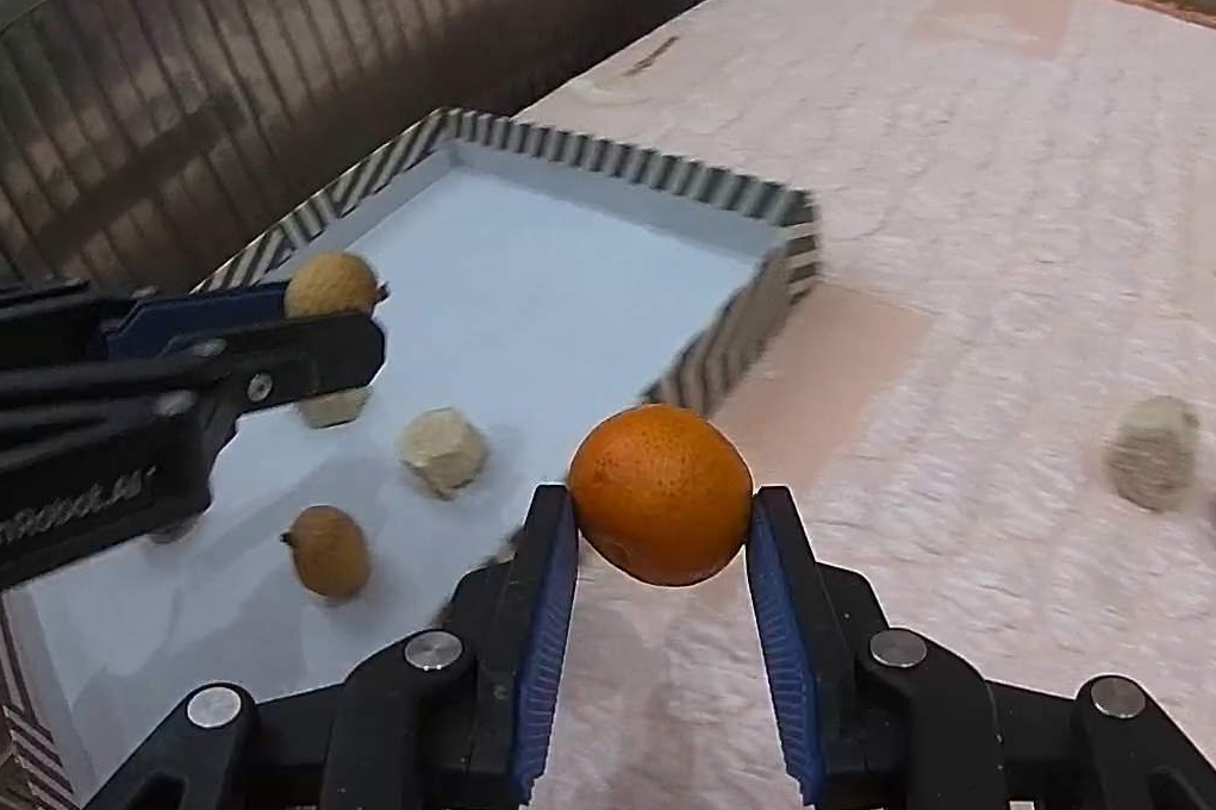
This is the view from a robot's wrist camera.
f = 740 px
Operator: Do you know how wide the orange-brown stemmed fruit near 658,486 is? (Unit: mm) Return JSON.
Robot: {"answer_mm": 30}
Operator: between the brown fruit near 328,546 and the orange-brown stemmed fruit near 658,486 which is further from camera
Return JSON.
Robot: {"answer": "brown fruit"}
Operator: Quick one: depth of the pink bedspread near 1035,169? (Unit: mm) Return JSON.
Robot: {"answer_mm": 303}
